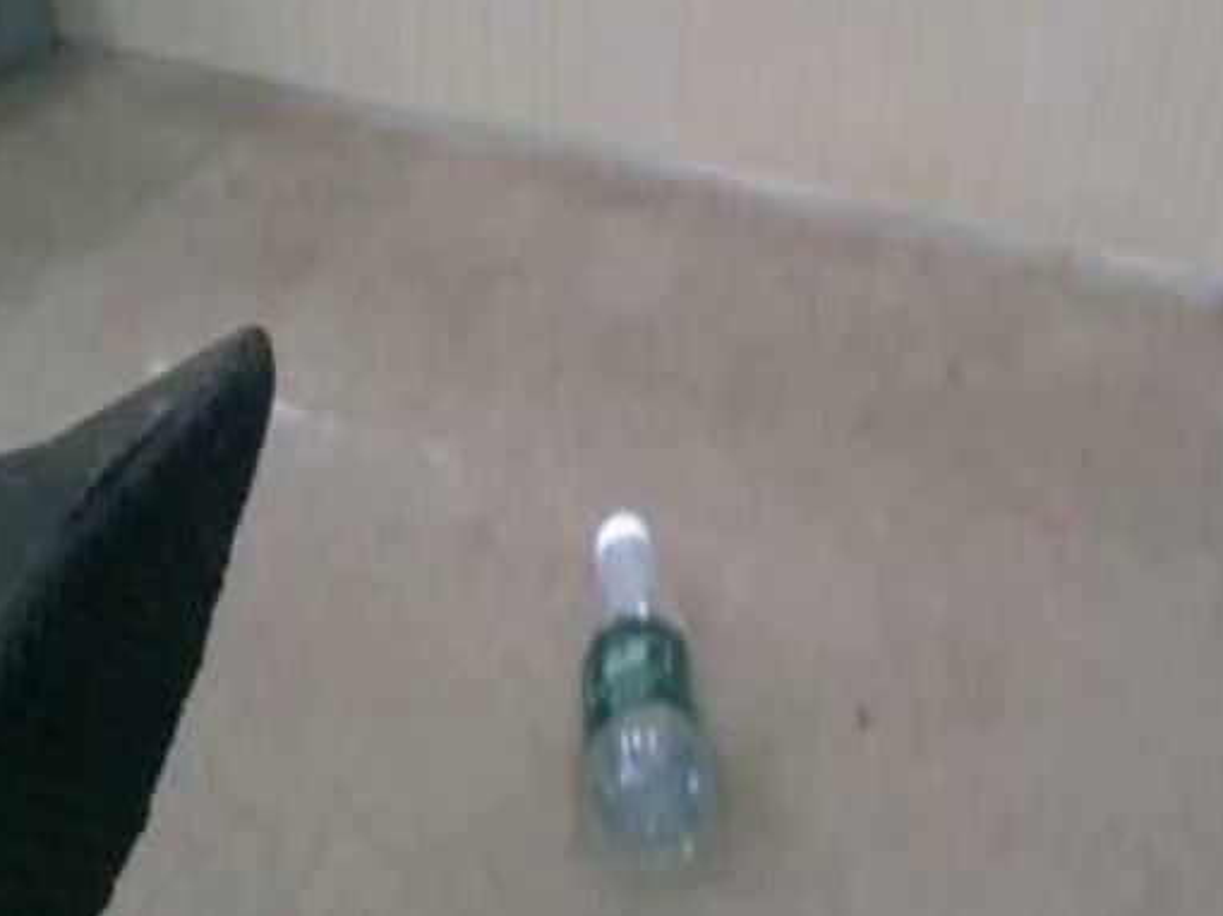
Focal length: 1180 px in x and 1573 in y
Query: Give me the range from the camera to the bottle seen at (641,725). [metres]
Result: 0.523 m
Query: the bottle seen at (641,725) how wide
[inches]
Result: 2.1 in
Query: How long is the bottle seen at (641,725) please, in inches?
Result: 6.3 in
